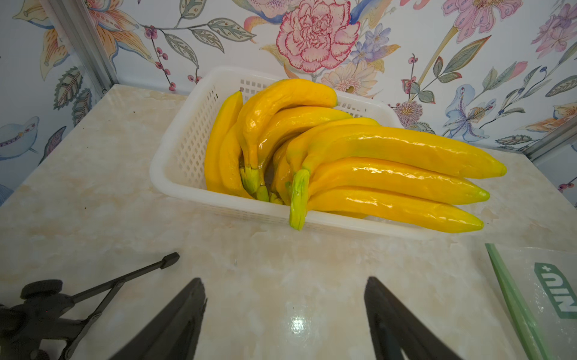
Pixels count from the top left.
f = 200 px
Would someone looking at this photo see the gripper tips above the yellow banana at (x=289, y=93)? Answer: no
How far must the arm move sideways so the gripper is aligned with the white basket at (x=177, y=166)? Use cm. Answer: 13.3 left
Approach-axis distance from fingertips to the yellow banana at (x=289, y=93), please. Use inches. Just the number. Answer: 8.3
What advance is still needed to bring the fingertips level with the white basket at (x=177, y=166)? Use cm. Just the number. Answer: 16.4
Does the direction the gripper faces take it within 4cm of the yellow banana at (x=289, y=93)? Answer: no
